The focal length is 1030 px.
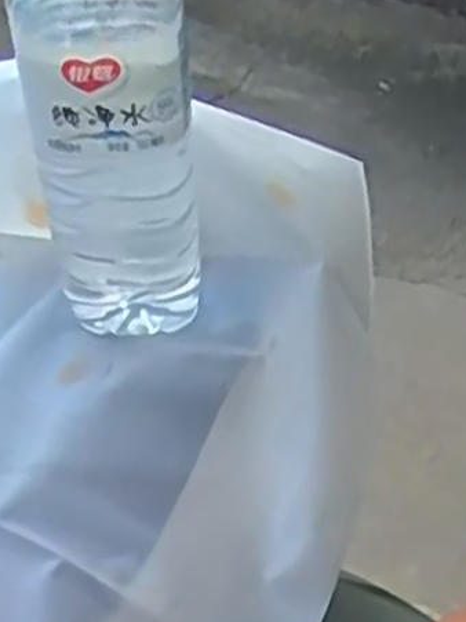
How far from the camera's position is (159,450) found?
1.350 feet

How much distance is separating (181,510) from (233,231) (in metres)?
0.12

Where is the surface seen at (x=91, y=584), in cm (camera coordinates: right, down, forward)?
(-5.0, 9.7, 36.6)

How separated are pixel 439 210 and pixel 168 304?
1.14 metres

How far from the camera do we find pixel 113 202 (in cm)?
40.0

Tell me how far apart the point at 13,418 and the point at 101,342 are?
54 millimetres

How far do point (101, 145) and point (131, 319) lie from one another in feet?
0.33

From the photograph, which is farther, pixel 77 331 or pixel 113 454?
pixel 77 331

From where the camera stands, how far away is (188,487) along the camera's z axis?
0.41 meters

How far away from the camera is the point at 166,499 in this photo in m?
0.40

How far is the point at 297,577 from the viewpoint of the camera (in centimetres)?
38.0

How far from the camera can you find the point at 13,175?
18.61 inches

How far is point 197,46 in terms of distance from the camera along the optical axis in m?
1.66

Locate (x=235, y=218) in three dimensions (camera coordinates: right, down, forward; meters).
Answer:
(0.001, -0.039, 0.436)

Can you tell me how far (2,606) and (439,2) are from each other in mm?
1563

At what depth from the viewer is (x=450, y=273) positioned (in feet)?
4.13

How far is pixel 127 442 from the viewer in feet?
1.34

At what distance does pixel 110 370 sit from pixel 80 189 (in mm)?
83

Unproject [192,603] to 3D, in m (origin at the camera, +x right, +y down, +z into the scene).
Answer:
(-0.015, 0.105, 0.372)
